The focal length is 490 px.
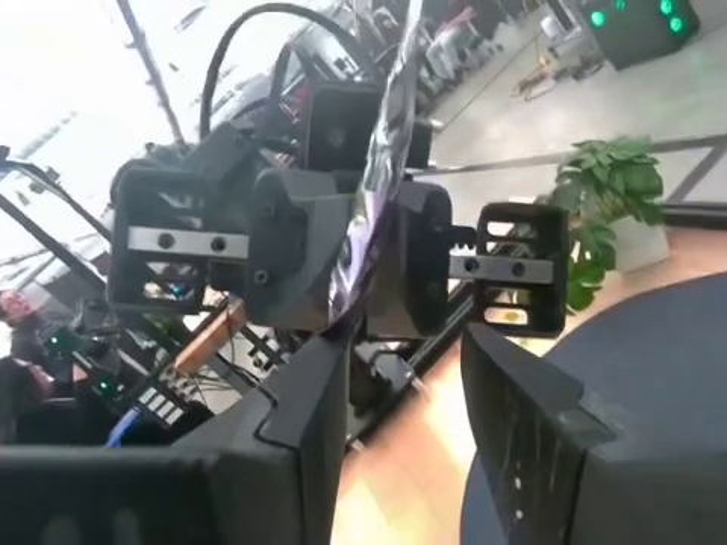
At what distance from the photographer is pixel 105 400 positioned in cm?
181.2

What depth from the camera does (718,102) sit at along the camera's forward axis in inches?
90.56

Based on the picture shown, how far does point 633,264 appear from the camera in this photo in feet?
1.63

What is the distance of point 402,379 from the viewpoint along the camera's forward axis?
62.6cm

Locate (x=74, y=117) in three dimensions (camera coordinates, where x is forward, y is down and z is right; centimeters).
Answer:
(350.2, -111.8, -207.7)

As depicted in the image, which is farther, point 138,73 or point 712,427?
point 138,73

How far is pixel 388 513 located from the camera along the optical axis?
0.50 m

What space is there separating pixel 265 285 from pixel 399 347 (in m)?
0.52

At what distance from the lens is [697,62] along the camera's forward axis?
2.74 m

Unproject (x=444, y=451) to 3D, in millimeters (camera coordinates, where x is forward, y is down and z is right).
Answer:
(509, 186, 84)

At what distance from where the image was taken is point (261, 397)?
2.80 inches

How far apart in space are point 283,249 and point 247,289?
2.0cm

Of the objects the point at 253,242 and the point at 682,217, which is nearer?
the point at 253,242

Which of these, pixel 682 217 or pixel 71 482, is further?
pixel 682 217

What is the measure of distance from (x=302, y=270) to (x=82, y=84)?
4116 millimetres

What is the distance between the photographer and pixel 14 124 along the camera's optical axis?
3.37m

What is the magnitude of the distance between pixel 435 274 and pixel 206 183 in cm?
10.3
